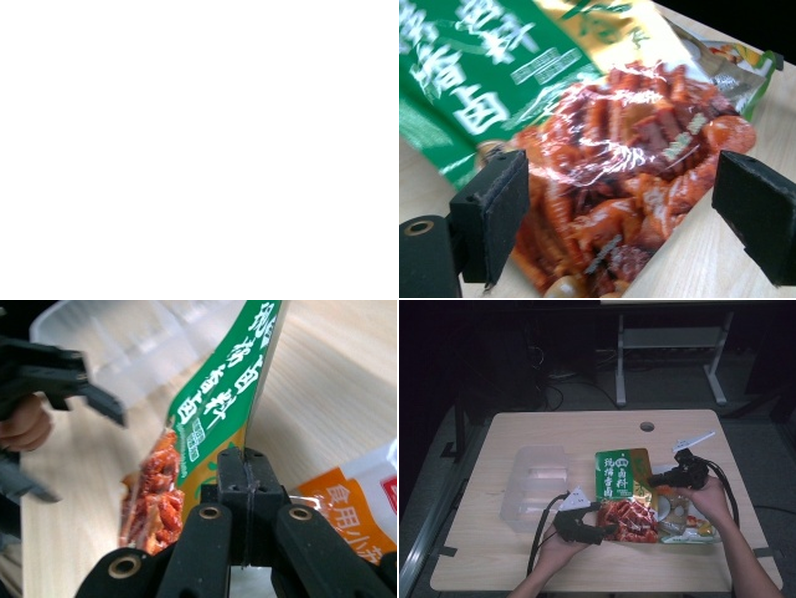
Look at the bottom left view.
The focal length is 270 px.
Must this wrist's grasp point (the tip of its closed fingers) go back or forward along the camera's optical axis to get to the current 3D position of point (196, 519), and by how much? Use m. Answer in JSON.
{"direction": "back", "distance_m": 0.043}

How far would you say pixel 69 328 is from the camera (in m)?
0.361

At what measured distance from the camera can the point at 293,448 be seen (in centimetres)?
21.9

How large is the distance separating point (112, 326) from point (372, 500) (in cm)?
37.2

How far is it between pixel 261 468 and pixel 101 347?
37.1cm

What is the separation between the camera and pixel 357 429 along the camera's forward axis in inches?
8.07

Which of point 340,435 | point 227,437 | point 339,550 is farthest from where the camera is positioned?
point 340,435

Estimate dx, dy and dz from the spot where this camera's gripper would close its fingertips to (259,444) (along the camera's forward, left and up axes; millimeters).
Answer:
(123, -40, 10)

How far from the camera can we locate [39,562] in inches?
10.44

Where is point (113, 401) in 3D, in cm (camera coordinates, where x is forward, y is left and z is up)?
(20.8, 6.4, 3.6)

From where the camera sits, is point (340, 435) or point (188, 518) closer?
point (188, 518)

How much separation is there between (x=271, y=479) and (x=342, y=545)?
0.030 m

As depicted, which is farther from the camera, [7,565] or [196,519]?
[7,565]

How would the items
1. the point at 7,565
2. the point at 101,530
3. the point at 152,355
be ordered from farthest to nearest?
the point at 7,565, the point at 152,355, the point at 101,530

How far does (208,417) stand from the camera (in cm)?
16.4

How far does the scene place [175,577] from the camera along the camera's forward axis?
0.050m

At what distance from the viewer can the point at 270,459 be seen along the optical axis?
0.223 metres

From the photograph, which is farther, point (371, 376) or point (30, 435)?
point (30, 435)

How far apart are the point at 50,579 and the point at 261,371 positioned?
25.8 cm

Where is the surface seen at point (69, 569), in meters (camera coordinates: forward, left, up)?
(0.248, 0.117, -0.108)

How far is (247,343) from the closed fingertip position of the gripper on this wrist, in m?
0.068

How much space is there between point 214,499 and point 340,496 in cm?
11.3

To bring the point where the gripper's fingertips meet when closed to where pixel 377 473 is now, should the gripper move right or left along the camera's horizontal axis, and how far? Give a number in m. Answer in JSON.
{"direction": "right", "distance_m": 0.110}

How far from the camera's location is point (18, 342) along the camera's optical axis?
0.706 feet

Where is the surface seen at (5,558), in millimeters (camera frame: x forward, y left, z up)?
(392, 271, -155)

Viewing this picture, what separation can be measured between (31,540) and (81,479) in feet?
0.250

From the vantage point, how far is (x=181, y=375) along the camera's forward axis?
1.068 ft
